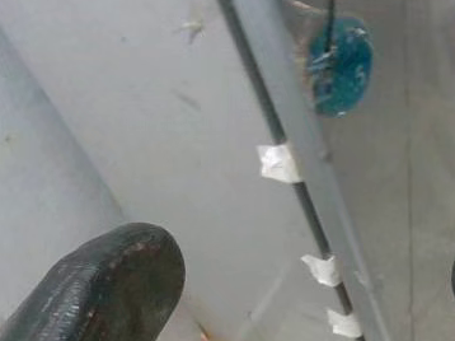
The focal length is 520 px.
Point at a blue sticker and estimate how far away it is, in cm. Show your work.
Position in the image: (339, 68)
Edges: (339, 18), (339, 113)
Apparent span = 113 - 18 = 95 px
Real span ≈ 6.9 cm
Depth = focal length * real span / apparent span = 520 * 6.9 / 95 = 37.8 cm
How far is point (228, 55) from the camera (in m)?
0.351
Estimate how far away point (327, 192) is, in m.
0.412
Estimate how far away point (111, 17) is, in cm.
42.1
